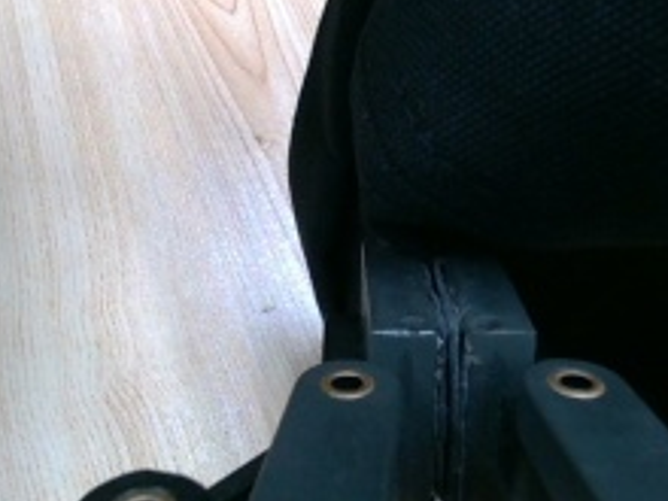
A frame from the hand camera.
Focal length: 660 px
Question: Need depth of the bag seen at (x=666, y=71) from the camera. Answer in cm. Format: JSON
Answer: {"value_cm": 7}

Question: How far is point (x=326, y=174) from me, looking through this camera (cm)? Format: JSON
Answer: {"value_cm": 10}

Question: How much distance lies between point (x=326, y=174) and the bag seen at (x=666, y=71), point to point (cm)? Format: JSON
Answer: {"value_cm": 5}

Question: For point (x=226, y=438) and point (x=171, y=217), which is farther from the camera? Format: JSON
Answer: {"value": "point (x=171, y=217)"}

